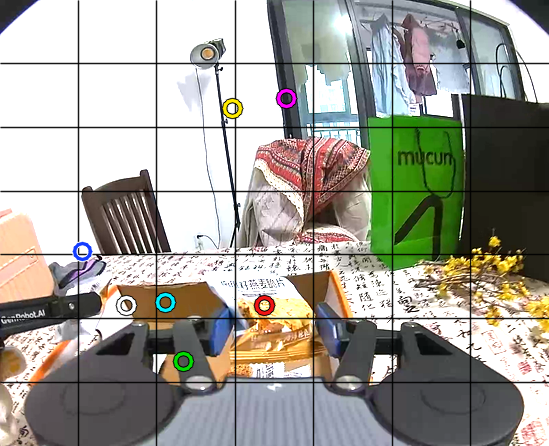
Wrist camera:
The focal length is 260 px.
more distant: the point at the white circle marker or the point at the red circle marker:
the point at the white circle marker
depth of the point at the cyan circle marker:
343 millimeters
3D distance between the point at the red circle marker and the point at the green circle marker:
70 millimeters
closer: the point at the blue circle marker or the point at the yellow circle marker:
the point at the blue circle marker
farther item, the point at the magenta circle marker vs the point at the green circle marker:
the point at the magenta circle marker
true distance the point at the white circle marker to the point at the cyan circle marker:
77 millimeters
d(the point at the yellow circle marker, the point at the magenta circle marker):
403 millimeters
